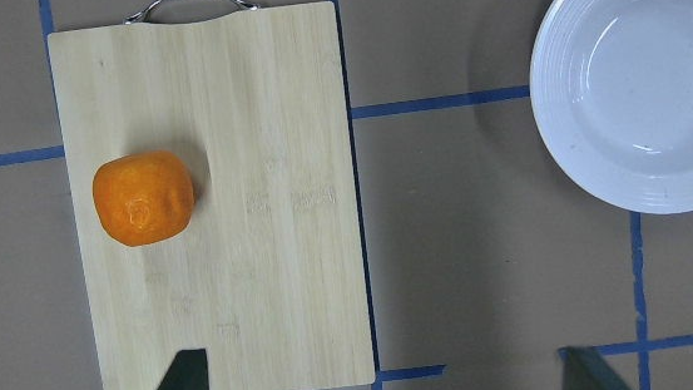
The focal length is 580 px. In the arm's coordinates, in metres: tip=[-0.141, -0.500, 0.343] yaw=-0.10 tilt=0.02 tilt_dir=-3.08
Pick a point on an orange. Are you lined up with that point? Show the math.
Orange: pixel (144, 197)
Where the gripper would land: (356, 179)
Gap right in the picture ≈ -0.159 m
Gap up in the picture ≈ -0.004 m
Picture right, in the arm's axes = (cos(yaw), sin(yaw)) = (cos(-0.10), sin(-0.10)) = (0.995, -0.100)
Picture up, in the arm's axes = (-sin(yaw), cos(yaw)) = (0.100, 0.995)
Move = gap right * picture right + gap up * picture up = -0.159 * (0.995, -0.100) + (-0.004) * (0.100, 0.995) = (-0.159, 0.012) m
New position = tip + move = (-0.141, -0.500) + (-0.159, 0.012) = (-0.300, -0.488) m
Distance to move = sqrt((-0.159)^2 + 0.012^2) = 0.159 m
Lined up (within 0.02 m)? 0.159 >= 0.02, so no
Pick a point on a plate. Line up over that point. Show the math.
Plate: pixel (630, 72)
Where the gripper would land: (356, 179)
Gap right in the picture ≈ 0.229 m
Gap up in the picture ≈ 0.089 m
Picture right, in the arm's axes = (cos(yaw), sin(yaw)) = (cos(-0.10), sin(-0.10)) = (0.995, -0.100)
Picture up, in the arm's axes = (-sin(yaw), cos(yaw)) = (0.100, 0.995)
Move = gap right * picture right + gap up * picture up = 0.229 * (0.995, -0.100) + 0.089 * (0.100, 0.995) = (0.237, 0.066) m
New position = tip + move = (-0.141, -0.500) + (0.237, 0.066) = (0.096, -0.434) m
Distance to move = sqrt(0.237^2 + 0.066^2) = 0.246 m
Lined up already (within 0.02 m)? 0.246 >= 0.02, so no
